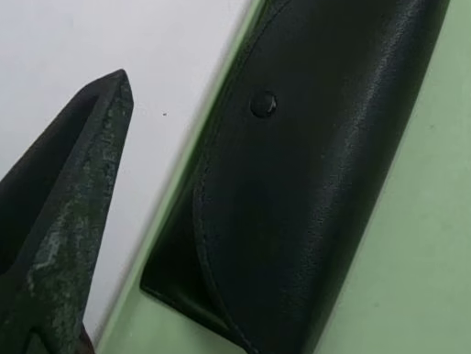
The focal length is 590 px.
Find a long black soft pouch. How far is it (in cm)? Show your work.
Location: (257, 240)
Opposite edges: (217, 97), (387, 171)
Apparent size = sqrt((387 - 217)^2 + (171 - 97)^2) = 185 px
Actual size: about 7.0 cm
Depth = focal length * actual size / apparent size = 590 * 7.0 / 185 = 22.3 cm
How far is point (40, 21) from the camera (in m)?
0.270
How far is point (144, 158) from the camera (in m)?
0.253
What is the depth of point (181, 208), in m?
0.227
